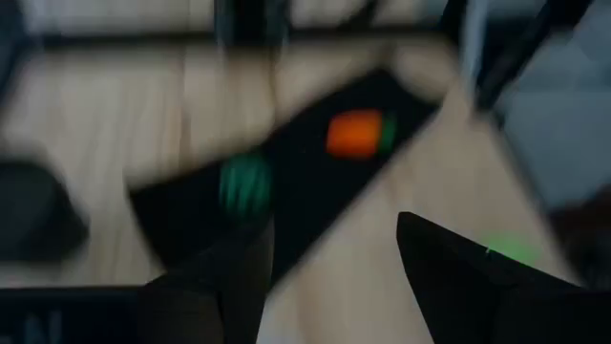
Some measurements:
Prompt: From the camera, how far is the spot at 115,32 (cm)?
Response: 53.9

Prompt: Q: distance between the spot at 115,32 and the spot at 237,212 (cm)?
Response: 43.2

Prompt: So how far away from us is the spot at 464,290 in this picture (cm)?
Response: 6.8

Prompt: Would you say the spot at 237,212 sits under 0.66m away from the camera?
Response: Yes

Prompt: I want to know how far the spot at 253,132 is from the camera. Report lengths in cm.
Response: 45.6

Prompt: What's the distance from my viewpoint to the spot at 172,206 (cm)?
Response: 37.4

